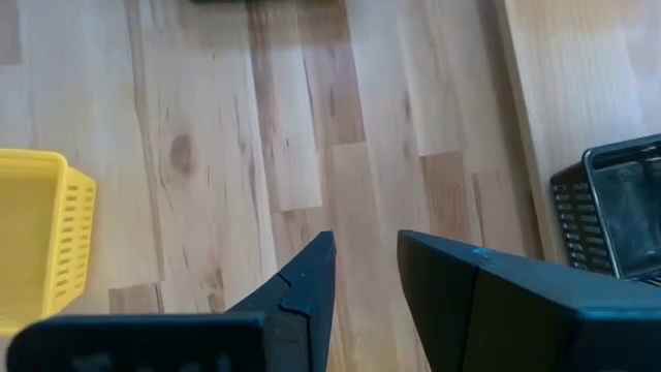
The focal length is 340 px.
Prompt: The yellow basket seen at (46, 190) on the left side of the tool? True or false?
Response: True

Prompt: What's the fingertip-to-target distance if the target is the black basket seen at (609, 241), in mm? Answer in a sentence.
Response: The separation between the fingertips and the black basket seen at (609, 241) measures 191 millimetres.

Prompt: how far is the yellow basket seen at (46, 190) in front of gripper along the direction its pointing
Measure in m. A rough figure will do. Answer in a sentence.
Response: Depth-wise, along the approach, the yellow basket seen at (46, 190) lies in front of the fingers by 0.15 metres.

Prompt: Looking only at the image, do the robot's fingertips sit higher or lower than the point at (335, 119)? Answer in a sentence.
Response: The robot's fingertips are lower in the image.

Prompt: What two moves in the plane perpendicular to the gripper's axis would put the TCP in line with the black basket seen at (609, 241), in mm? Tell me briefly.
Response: Shift 162 millimetres right and 49 millimetres down.

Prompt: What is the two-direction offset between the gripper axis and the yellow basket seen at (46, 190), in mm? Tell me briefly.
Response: It's 237 millimetres left and 38 millimetres down.

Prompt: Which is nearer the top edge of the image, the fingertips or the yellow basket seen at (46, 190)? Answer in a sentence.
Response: The yellow basket seen at (46, 190) is closer to the top edge than the fingertips.

